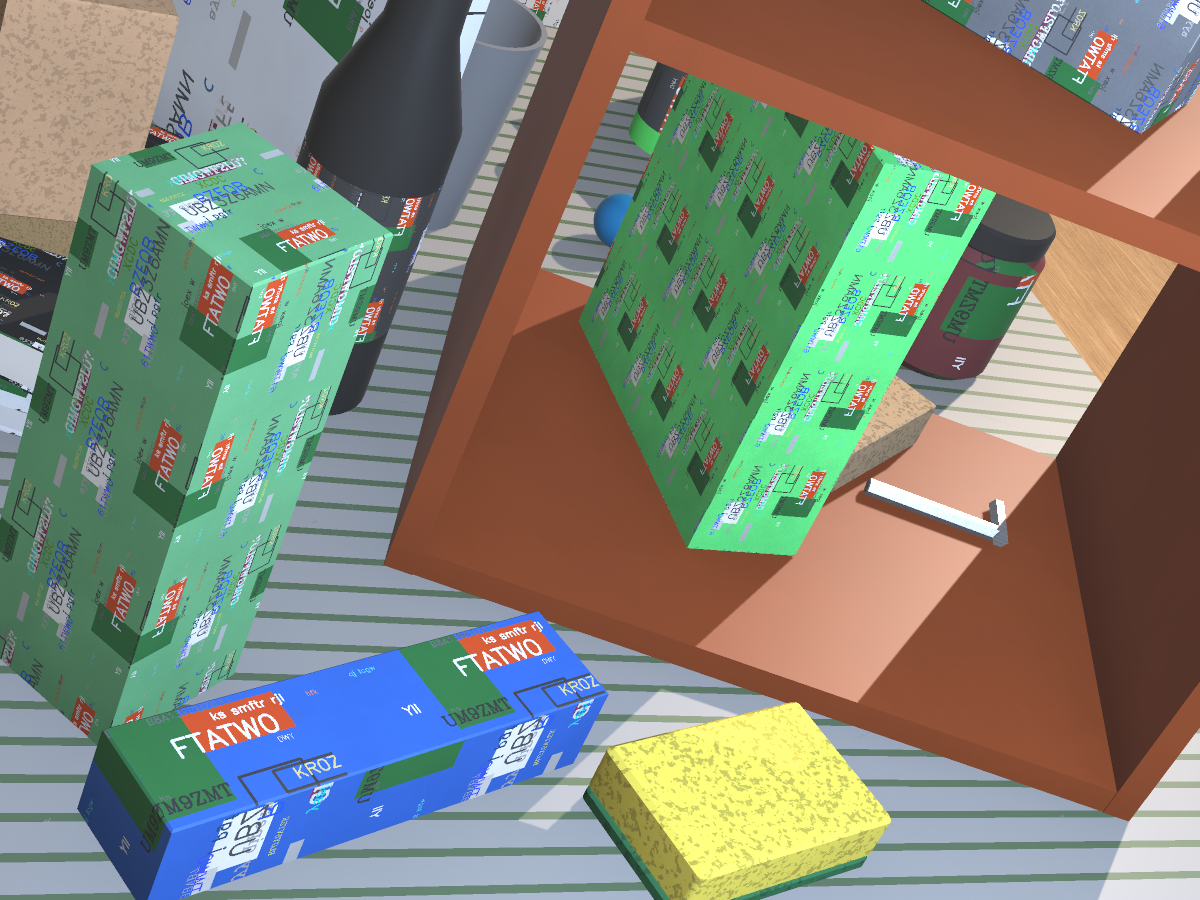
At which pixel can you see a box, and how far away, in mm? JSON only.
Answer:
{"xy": [766, 308], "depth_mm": 845}

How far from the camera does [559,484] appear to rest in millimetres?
891

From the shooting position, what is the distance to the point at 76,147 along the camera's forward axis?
2.593 feet

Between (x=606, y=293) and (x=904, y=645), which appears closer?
(x=904, y=645)

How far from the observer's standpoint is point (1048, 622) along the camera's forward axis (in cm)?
94.6

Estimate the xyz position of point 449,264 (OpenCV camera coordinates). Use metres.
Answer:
(-0.076, -0.093, 1.025)

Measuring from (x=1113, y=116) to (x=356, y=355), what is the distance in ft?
1.072

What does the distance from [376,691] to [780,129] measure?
299 millimetres

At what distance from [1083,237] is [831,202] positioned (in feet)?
8.499

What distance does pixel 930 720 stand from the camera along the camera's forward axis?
855mm

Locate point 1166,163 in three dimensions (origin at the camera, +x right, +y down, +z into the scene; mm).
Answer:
(210, -106, 758)

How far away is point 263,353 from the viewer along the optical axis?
615 mm

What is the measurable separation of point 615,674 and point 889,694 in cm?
12.1

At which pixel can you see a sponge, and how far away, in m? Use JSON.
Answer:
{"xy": [735, 807], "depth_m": 0.745}

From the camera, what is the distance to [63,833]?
0.663 meters

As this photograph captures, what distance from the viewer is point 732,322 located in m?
0.868

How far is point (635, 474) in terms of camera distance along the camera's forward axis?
3.011 feet

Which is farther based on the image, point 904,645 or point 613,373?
point 613,373

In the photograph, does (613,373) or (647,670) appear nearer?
(647,670)
